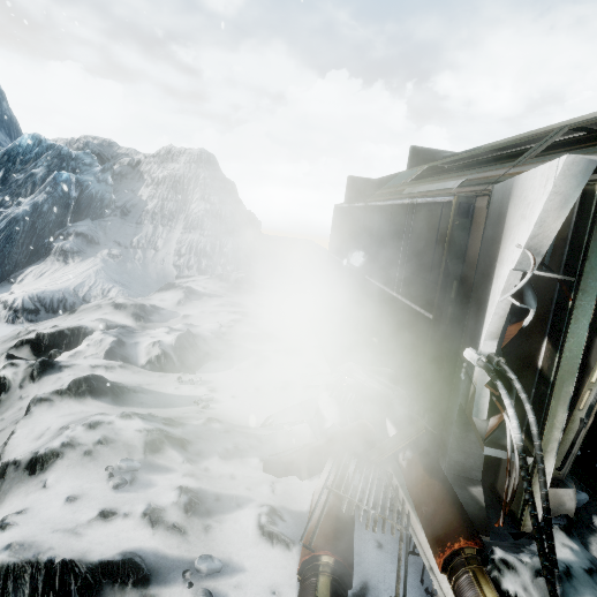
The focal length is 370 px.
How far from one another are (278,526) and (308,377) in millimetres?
2789

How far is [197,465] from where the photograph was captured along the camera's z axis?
11.3ft

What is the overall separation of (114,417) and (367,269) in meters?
5.08

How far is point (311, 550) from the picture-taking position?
254 centimetres

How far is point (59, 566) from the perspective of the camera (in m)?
2.28

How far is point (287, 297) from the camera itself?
11035mm

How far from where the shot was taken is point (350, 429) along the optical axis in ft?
13.5

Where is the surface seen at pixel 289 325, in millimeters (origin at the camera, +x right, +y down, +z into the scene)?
(-192, 587, 8385)

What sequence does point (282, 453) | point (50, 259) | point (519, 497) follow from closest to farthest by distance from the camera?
point (519, 497) → point (282, 453) → point (50, 259)

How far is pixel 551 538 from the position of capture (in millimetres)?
2191

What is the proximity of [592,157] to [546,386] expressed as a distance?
176 cm

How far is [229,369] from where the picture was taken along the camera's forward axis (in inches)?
240

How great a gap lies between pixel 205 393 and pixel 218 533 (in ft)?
8.18

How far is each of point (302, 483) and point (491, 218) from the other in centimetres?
293

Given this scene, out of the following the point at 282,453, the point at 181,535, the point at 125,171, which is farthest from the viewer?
the point at 125,171

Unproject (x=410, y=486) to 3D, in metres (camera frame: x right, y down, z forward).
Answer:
(0.98, 1.62, 3.32)

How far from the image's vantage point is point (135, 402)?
4.68 metres

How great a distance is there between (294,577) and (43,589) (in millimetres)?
1514

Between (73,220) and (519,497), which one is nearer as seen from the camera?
(519,497)

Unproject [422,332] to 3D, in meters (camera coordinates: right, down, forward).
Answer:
(1.57, 0.42, 4.70)

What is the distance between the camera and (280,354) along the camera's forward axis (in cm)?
670

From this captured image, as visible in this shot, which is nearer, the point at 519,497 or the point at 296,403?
the point at 519,497

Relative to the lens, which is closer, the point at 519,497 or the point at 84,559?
the point at 84,559
